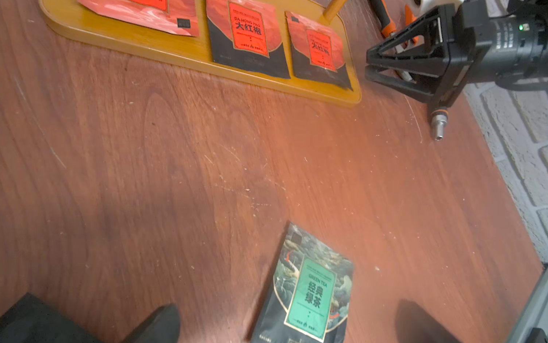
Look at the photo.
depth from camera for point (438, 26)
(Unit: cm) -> That's 25.2 cm.
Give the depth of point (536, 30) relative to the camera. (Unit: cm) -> 22.5 cm from the camera.
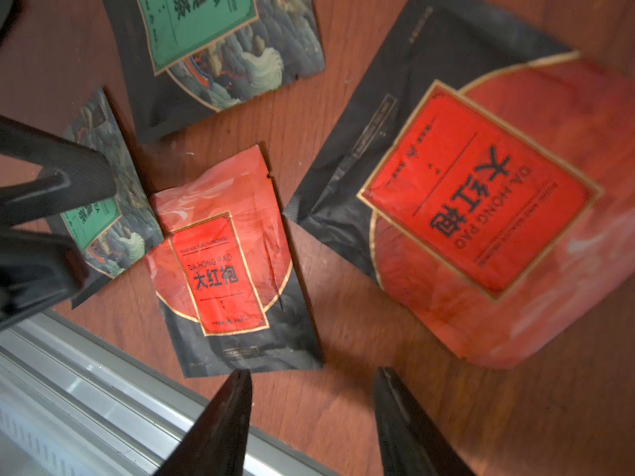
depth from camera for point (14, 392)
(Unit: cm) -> That's 21.0 cm.
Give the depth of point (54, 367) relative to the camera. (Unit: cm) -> 18.5 cm from the camera.
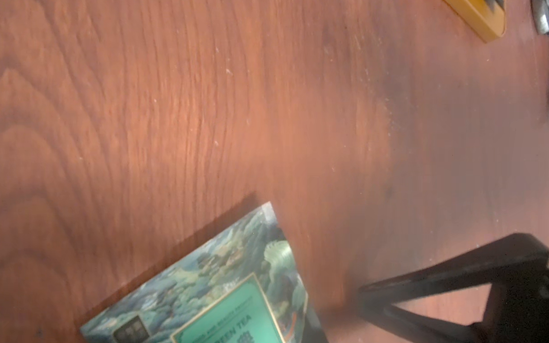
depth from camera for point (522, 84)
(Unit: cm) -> That's 36.4 cm.
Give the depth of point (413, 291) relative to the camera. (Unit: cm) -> 14.2 cm from the camera.
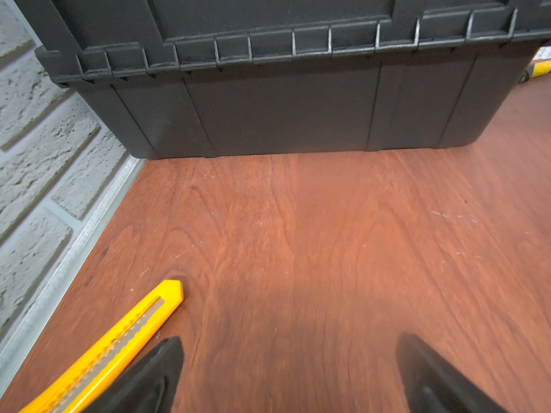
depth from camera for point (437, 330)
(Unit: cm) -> That's 14.7 cm.
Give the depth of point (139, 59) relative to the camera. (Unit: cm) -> 20.4 cm from the camera.
